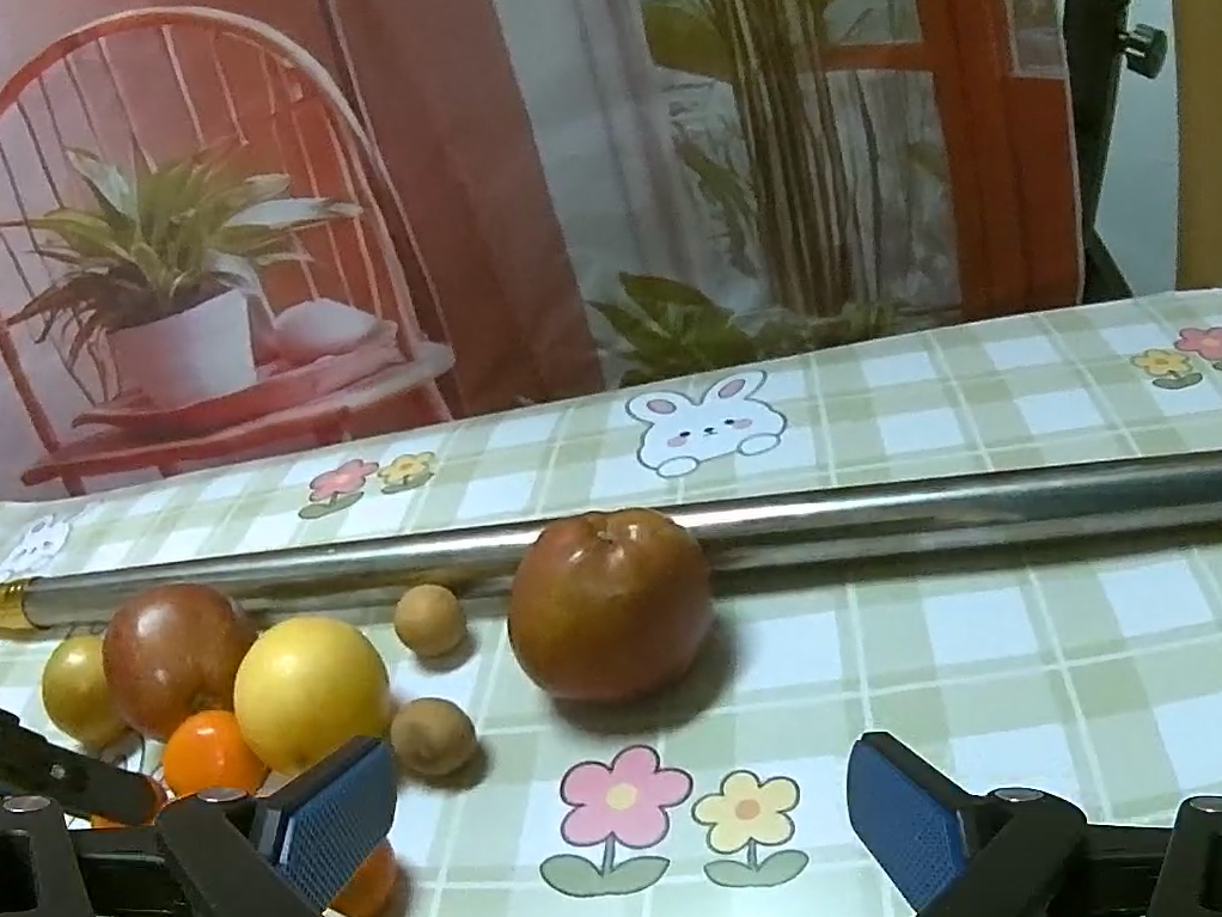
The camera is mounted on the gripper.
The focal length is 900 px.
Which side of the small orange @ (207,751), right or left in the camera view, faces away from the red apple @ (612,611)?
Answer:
left
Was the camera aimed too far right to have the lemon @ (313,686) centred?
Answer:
yes
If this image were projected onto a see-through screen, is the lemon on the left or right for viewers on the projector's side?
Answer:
left
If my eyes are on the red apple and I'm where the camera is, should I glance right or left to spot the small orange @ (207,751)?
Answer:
left
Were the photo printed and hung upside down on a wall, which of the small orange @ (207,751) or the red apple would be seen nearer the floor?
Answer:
the red apple
